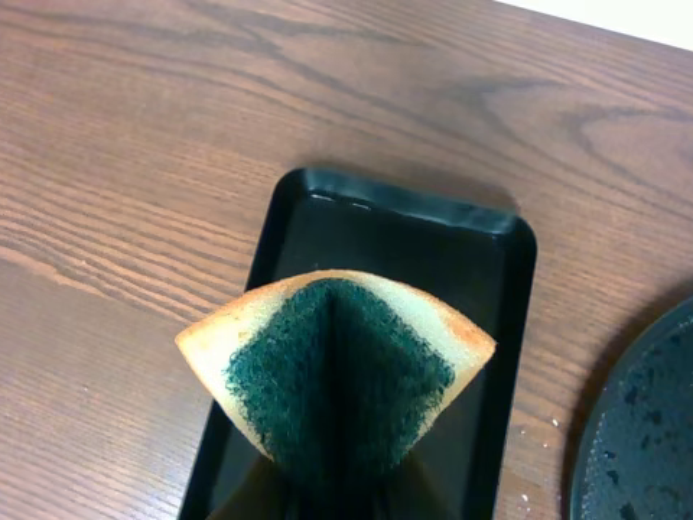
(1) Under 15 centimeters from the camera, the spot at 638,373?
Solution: no
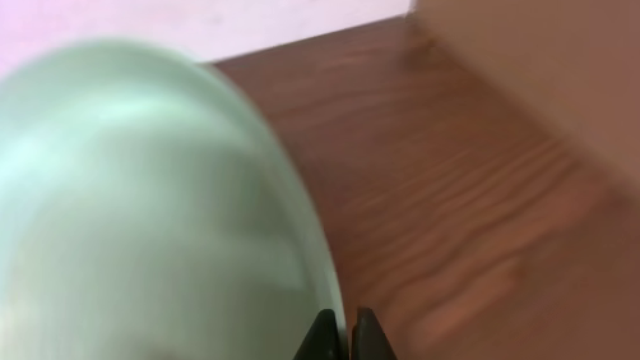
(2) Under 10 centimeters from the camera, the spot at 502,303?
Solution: no
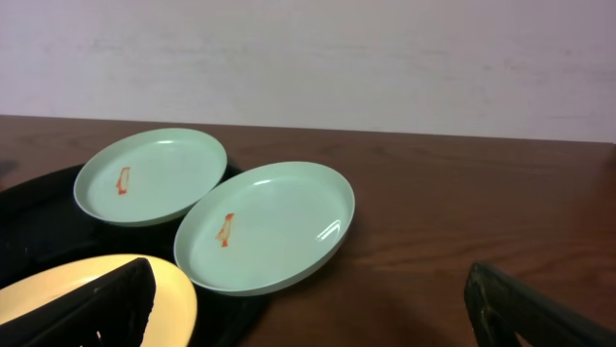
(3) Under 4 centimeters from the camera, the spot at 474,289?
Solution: no
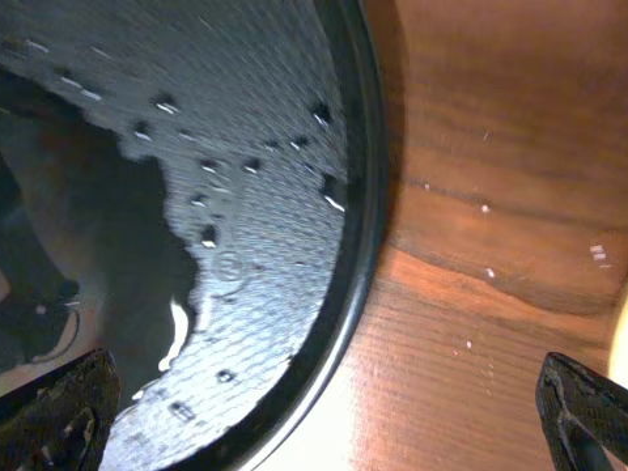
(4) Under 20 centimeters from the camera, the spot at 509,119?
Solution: yes
